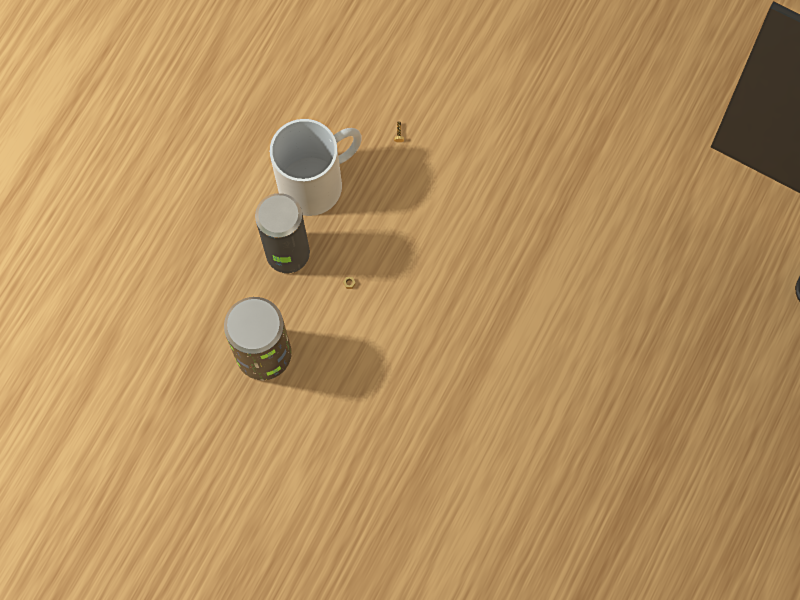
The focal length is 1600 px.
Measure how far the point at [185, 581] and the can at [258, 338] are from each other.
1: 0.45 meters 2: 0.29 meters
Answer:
2
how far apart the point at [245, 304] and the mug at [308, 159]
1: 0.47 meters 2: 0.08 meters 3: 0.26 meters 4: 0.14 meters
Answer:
3
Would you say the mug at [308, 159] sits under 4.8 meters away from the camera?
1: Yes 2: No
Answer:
1
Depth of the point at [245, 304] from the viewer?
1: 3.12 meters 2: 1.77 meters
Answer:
2
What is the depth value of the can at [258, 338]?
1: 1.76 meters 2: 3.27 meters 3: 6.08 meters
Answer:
1
